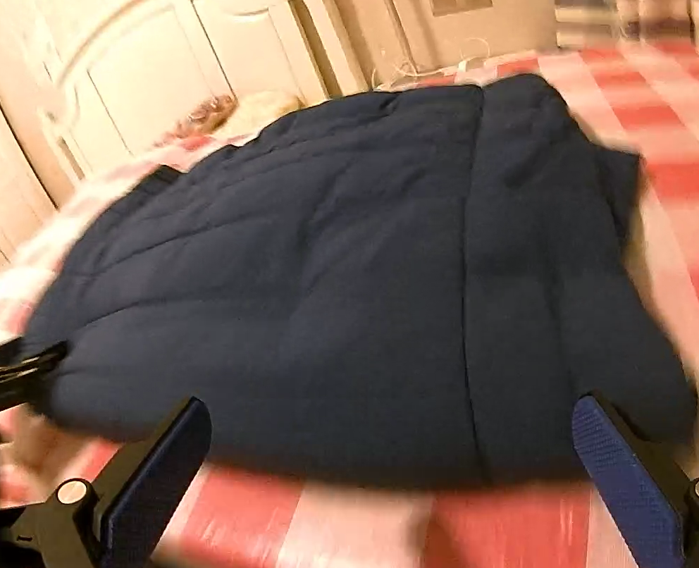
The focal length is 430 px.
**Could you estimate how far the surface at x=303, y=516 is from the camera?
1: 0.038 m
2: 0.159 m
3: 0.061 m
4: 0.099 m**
2

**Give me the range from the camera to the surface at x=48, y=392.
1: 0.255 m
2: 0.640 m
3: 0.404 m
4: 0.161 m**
1

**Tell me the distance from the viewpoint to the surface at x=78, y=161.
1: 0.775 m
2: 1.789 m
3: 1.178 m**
2

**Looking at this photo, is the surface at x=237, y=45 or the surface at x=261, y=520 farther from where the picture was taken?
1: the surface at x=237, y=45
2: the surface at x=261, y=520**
1

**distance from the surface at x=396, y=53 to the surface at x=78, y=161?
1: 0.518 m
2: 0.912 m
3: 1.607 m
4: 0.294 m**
3

